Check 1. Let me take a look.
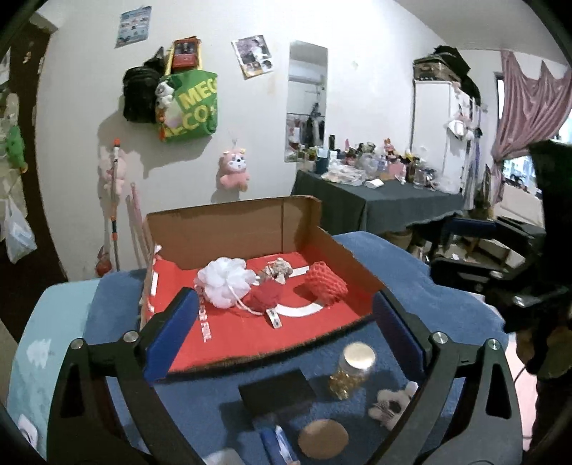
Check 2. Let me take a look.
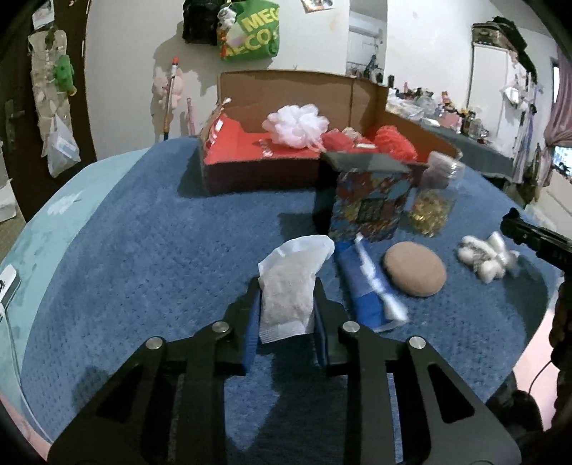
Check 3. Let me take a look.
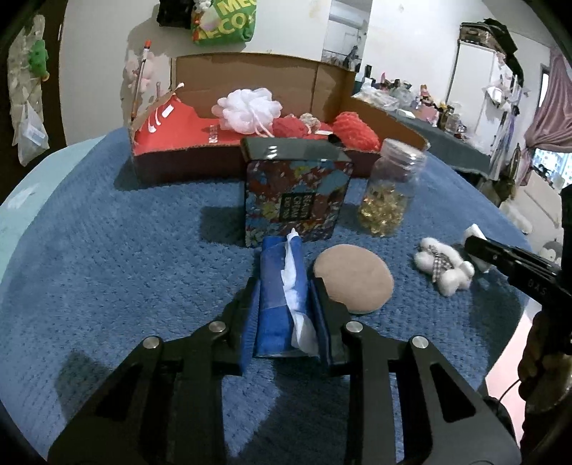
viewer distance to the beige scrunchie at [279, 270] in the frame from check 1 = 43cm
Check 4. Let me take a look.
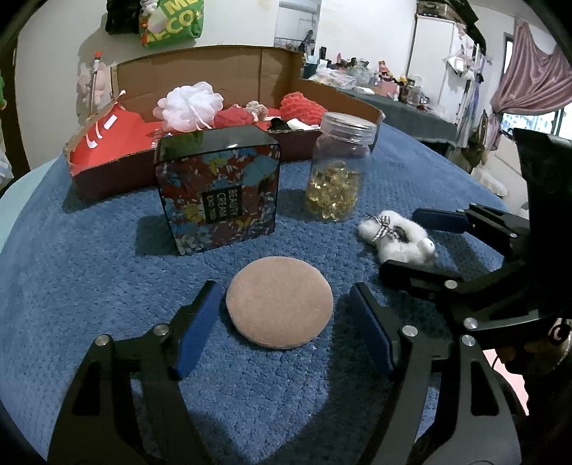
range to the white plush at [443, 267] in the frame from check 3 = 14cm
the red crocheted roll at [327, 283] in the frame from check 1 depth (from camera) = 36cm
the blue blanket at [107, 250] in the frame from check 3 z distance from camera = 12cm
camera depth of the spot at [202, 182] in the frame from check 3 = 20cm
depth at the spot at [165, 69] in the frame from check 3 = 87cm
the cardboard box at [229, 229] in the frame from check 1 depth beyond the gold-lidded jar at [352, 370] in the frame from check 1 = 26cm
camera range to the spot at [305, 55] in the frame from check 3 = 104cm
